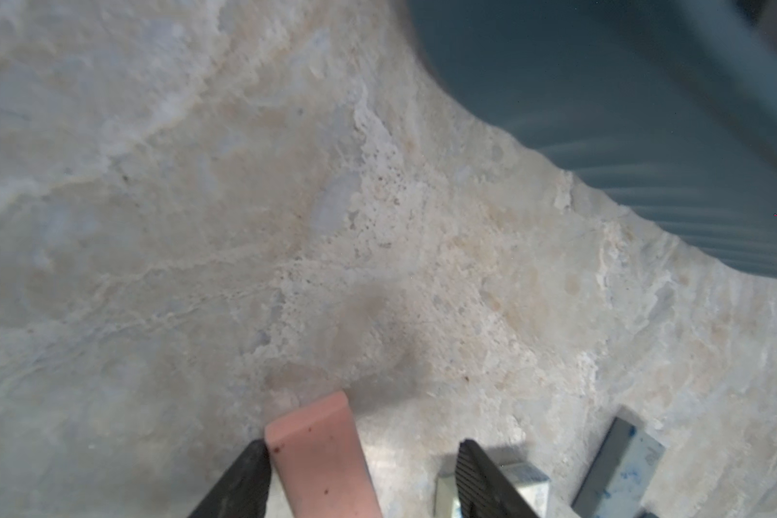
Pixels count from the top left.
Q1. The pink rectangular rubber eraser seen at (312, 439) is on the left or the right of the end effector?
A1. Going by the photo, left.

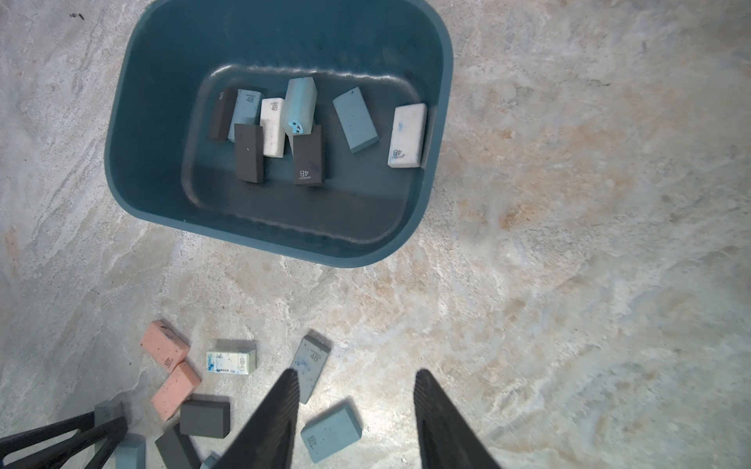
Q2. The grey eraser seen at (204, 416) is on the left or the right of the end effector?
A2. Going by the photo, left.

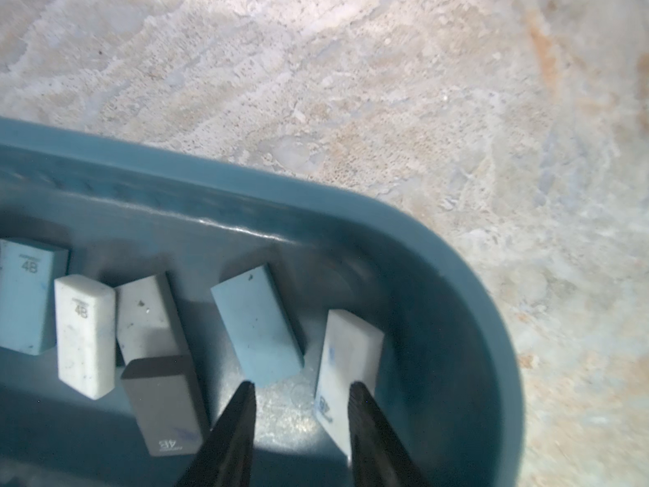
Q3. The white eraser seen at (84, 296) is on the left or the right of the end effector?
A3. Going by the photo, left.

